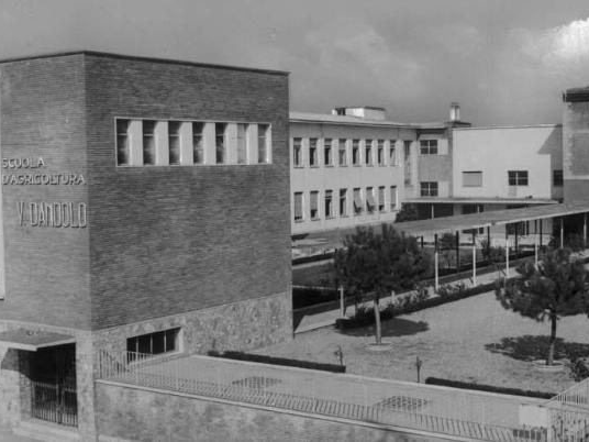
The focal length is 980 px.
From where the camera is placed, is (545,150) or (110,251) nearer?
(110,251)

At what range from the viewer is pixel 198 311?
28.2m

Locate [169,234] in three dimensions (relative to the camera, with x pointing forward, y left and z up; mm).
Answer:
(27186, 3463, -381)

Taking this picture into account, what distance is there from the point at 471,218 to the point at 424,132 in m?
22.1

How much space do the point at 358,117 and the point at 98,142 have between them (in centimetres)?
4583

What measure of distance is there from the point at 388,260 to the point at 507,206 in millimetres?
37859

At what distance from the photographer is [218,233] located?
28.8 m

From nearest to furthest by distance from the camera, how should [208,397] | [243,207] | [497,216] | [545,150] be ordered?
[208,397] → [243,207] → [497,216] → [545,150]

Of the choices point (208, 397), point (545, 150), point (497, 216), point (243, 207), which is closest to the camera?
point (208, 397)

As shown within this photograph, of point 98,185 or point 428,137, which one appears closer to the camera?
point 98,185

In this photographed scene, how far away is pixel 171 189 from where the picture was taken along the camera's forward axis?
89.4 ft

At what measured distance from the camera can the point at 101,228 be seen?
25.2m

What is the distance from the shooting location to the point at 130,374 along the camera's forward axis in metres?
25.3

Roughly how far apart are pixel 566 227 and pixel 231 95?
37.3 meters

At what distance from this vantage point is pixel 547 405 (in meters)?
19.1

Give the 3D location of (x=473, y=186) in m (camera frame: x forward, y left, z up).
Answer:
(67.98, -12.45, 2.41)

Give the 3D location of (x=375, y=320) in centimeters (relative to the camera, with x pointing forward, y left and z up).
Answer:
(3291, -272, -335)

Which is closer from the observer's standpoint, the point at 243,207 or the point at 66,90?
the point at 66,90

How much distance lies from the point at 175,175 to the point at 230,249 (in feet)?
10.4

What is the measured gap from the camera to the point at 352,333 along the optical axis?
33.1m

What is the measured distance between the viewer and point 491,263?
51.3 metres

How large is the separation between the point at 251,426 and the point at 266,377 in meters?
3.02

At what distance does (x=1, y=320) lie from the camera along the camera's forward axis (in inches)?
1047
